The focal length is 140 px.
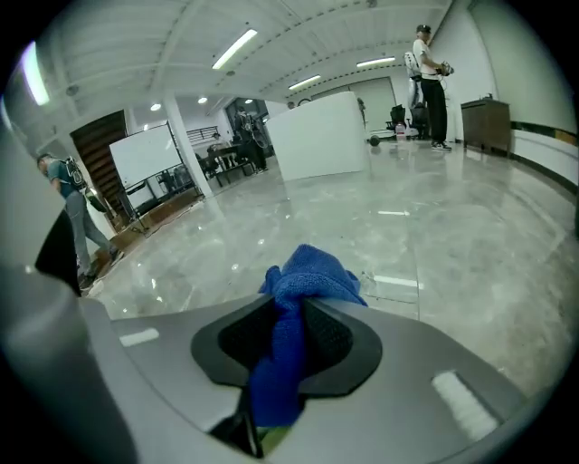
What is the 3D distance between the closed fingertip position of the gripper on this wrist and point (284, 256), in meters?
0.263

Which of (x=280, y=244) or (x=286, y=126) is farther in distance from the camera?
(x=286, y=126)

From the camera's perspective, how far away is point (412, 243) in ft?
0.851

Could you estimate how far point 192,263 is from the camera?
471mm

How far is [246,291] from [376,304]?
0.270 m

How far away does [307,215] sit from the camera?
53.7 cm

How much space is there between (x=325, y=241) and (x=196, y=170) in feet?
10.870

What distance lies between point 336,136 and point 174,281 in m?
1.205

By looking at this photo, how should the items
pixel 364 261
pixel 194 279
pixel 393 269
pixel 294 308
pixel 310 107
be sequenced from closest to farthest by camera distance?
pixel 294 308 → pixel 393 269 → pixel 364 261 → pixel 194 279 → pixel 310 107

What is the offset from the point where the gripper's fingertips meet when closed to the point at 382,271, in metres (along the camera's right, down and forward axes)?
(0.191, 0.036, 0.129)

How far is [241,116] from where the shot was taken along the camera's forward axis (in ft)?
7.217

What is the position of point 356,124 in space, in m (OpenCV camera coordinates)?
(0.446, -0.684, 0.736)

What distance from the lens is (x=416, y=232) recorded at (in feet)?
0.916

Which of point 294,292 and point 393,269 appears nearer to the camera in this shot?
point 294,292

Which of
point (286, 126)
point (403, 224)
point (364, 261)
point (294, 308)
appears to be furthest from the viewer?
point (286, 126)

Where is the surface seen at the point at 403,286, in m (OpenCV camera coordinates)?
(0.204, 0.107, 0.192)

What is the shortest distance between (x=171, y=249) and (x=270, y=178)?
1.387 meters

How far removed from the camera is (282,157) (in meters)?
1.121

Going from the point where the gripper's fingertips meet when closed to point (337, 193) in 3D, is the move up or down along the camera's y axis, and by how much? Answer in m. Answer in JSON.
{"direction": "up", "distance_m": 0.218}

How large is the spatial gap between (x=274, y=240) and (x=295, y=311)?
1.201 ft

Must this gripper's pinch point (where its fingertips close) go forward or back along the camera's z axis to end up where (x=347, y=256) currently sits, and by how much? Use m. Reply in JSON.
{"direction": "forward", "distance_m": 0.195}

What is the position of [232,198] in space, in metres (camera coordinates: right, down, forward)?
(-0.585, -0.282, 1.301)

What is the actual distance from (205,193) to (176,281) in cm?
292.1

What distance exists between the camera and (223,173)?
3.077 m

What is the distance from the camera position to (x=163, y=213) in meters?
2.134

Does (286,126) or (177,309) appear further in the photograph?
(286,126)

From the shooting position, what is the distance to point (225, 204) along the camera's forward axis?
3.901 ft
